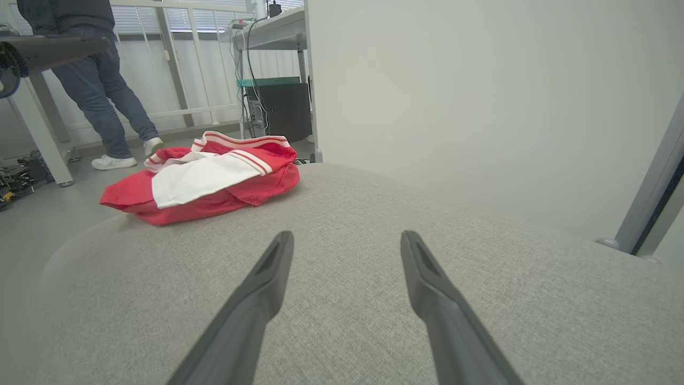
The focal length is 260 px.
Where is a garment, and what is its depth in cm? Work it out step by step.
Location: (210, 178)
Edges: (103, 194), (295, 157)
Span in pixels = √((295 − 103)² + (194 − 157)²) = 196 px
Physical span ≈ 24.8 cm
Distance from the camera = focal length × physical span / span in pixels = 260 × 24.8 / 196 = 32.9 cm
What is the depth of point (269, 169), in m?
0.34
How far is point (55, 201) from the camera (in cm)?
152.7
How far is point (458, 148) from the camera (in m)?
0.66
